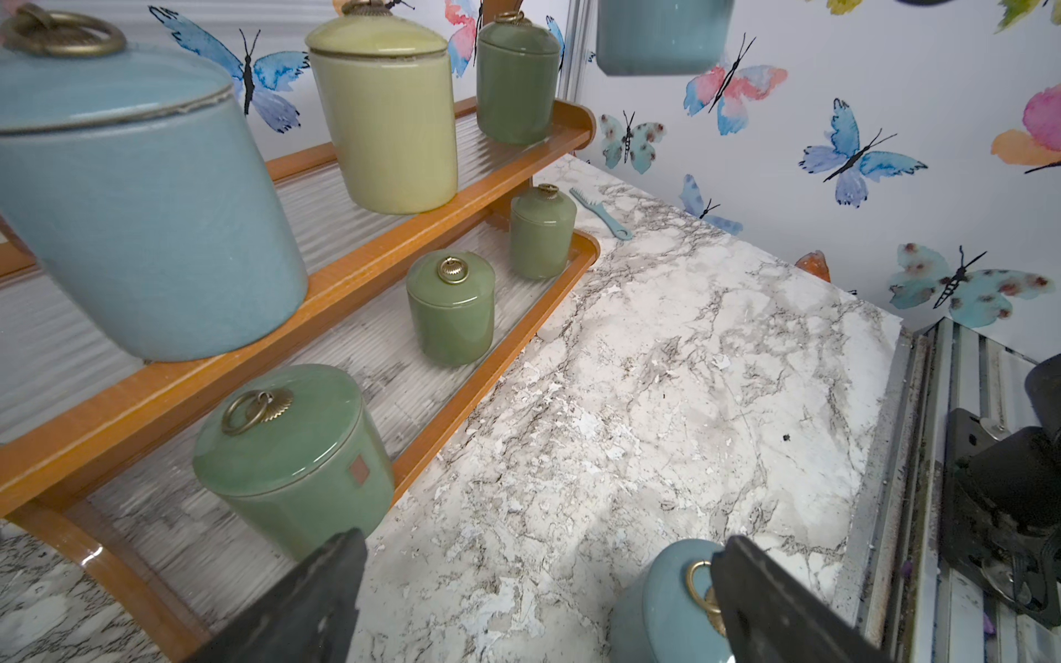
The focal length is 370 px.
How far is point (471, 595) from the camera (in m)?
0.246
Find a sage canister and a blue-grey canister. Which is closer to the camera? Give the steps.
Sage canister: pixel (451, 277), depth ≈ 29.9 cm
Blue-grey canister: pixel (141, 208), depth ≈ 11.6 cm
Comparison: 11.6 < 29.9
Answer: blue-grey canister
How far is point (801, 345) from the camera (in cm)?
46.4
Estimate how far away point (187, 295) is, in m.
0.135
